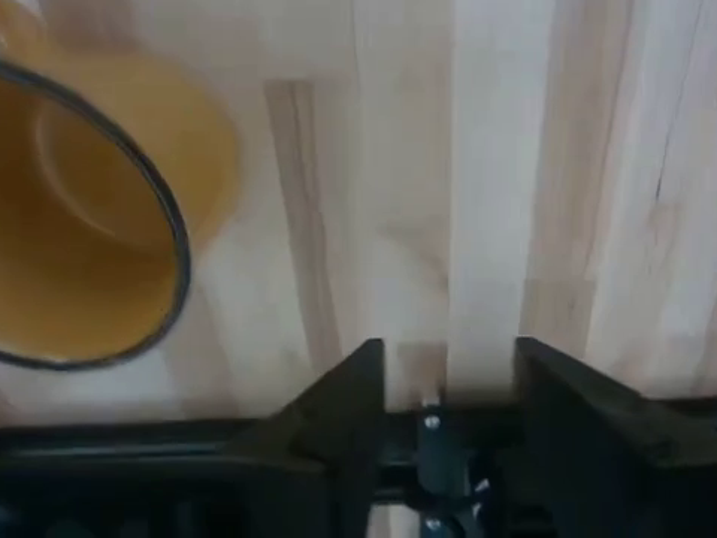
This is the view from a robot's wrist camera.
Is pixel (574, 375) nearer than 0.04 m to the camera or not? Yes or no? no
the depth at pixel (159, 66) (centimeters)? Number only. 22.4
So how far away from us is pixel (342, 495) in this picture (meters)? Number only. 0.065
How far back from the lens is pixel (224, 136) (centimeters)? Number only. 23.5
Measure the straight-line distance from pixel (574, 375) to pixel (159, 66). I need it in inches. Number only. 8.6
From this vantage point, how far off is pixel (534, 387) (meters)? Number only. 0.089
